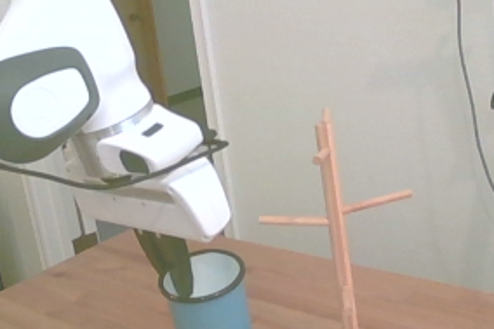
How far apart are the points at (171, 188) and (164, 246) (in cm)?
10.9
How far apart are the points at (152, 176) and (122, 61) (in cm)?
10.5
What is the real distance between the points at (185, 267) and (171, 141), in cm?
17.1
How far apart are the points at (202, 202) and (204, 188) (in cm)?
1.3
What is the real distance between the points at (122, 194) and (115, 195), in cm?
1.2
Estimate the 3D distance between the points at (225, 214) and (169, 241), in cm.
8.6
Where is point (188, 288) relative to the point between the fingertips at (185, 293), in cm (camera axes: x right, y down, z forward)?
0.5, -0.8, -1.0
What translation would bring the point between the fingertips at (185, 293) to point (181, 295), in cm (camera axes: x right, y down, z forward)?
-0.2, -0.2, -1.7
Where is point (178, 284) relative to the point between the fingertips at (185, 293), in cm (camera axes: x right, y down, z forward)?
-0.5, -1.4, -2.4
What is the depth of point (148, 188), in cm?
65.1
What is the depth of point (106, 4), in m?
0.60
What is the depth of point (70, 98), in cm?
56.0
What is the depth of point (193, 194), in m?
0.61
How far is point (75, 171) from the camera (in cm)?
71.5
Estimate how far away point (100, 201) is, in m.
0.72
